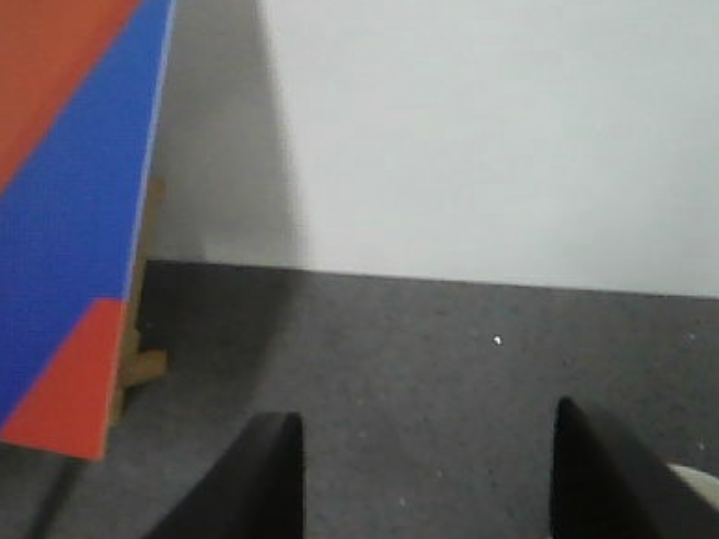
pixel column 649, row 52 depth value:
49 centimeters
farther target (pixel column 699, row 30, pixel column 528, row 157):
pixel column 528, row 157
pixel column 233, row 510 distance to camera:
9 centimeters
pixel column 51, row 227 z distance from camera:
46 centimeters
